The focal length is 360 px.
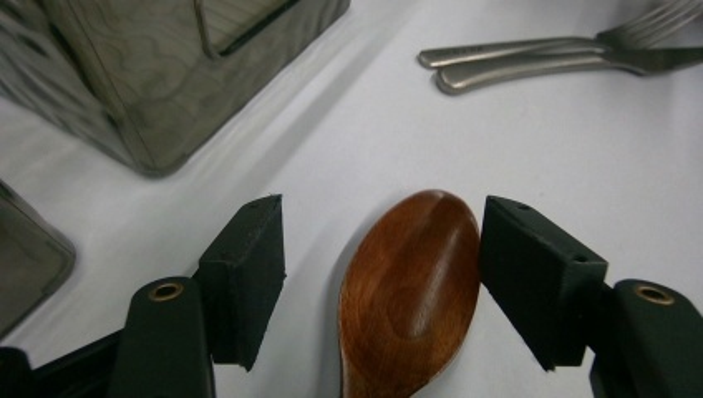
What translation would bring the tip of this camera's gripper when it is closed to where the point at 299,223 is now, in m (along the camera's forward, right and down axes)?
(0.018, -0.029, 0.001)

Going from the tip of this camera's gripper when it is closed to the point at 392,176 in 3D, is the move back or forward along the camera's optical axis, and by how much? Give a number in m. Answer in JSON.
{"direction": "forward", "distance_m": 0.035}

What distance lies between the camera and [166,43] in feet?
0.331

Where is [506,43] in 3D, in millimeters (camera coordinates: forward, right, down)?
(205, 89, -89)

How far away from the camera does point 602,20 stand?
0.246 metres

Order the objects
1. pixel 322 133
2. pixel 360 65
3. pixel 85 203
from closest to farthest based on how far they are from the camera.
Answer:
pixel 85 203, pixel 322 133, pixel 360 65

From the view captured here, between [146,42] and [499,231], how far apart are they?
0.339 feet

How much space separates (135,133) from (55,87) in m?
0.025

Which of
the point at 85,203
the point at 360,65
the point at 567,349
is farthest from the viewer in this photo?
the point at 360,65

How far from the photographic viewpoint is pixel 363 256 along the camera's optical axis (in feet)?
0.326

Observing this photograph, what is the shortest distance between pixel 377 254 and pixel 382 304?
0.045 ft

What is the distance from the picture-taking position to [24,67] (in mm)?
106

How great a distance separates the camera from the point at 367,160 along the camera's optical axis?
151mm

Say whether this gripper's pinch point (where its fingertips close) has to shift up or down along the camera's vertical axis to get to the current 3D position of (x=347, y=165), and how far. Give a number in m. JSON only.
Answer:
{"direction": "up", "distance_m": 0.022}

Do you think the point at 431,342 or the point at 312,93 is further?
the point at 312,93

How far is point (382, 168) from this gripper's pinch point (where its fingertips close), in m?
0.042

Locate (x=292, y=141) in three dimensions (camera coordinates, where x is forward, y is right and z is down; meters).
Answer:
(0.150, -0.025, -0.024)

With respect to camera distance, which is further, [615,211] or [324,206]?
[615,211]

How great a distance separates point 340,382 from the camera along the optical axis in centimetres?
10.5

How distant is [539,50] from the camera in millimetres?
208

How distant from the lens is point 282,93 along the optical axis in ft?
0.536

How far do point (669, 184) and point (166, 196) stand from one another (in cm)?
22.4

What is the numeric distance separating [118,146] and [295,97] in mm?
75

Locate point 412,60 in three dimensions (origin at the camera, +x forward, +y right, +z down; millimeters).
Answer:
(191, 32, -74)

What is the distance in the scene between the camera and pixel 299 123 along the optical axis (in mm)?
156

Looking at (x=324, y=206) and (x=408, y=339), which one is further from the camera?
(x=324, y=206)

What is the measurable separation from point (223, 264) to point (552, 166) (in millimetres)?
157
